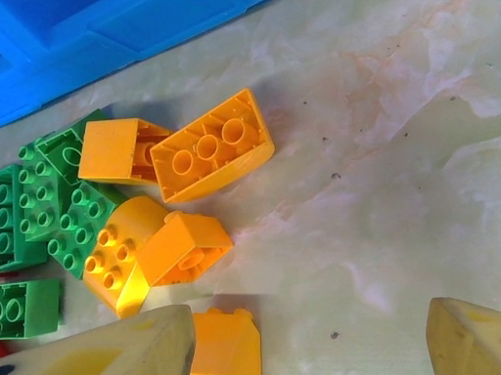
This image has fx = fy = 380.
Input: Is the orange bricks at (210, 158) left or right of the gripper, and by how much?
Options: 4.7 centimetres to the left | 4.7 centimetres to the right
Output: 4.7 centimetres to the left
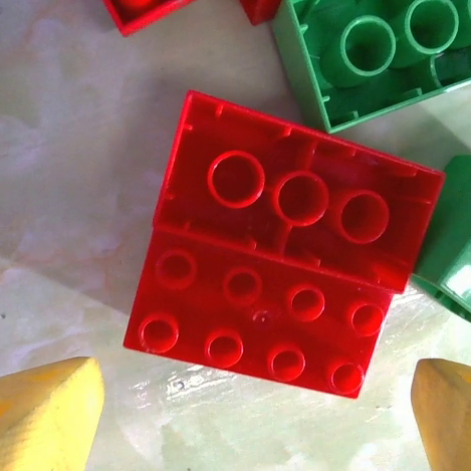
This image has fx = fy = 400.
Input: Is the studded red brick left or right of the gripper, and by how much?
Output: 0.1 centimetres to the left
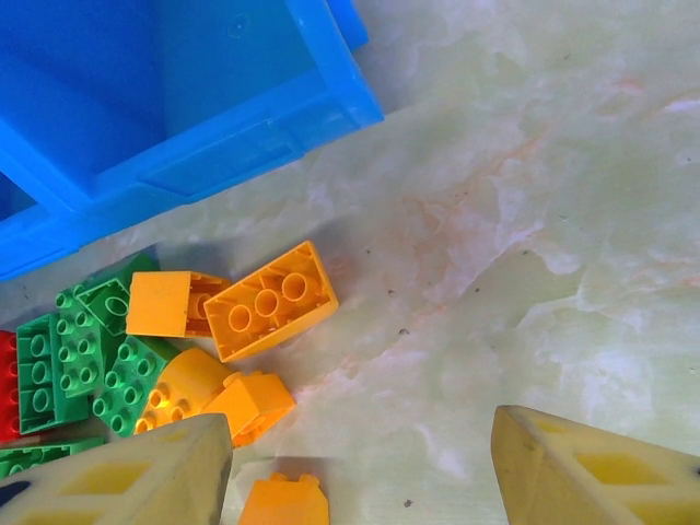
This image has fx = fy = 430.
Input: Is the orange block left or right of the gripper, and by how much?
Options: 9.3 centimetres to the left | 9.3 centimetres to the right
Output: 9.3 centimetres to the left
